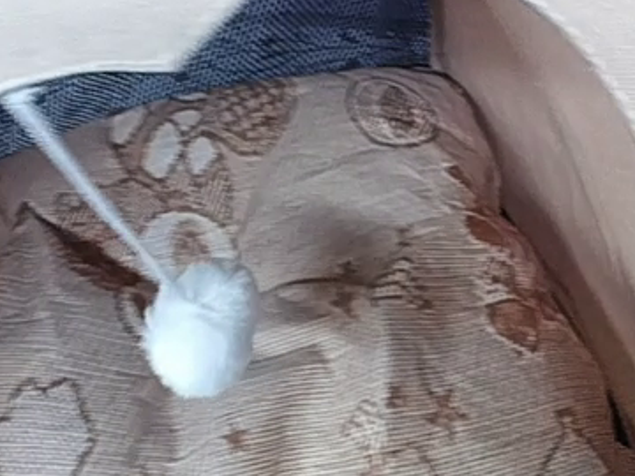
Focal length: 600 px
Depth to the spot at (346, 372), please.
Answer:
About 216 millimeters from the camera.
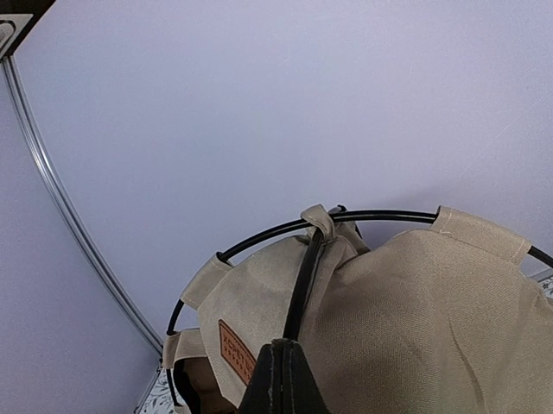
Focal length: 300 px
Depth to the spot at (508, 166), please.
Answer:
About 413 millimeters from the camera.
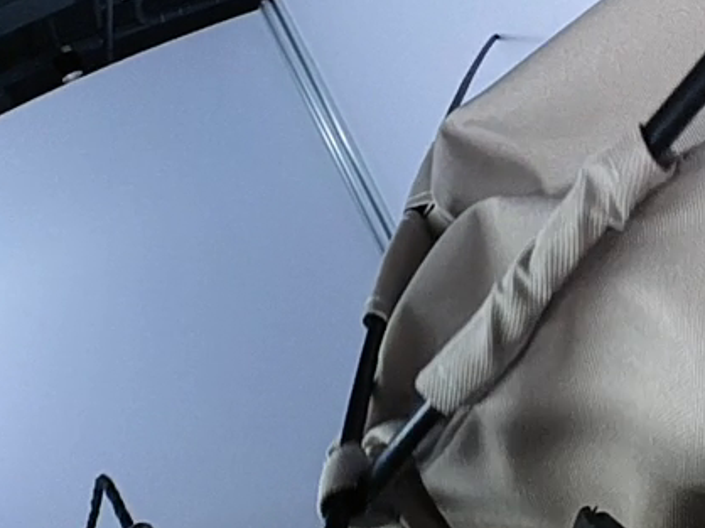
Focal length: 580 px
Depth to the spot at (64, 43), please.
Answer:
About 3001 millimeters from the camera.
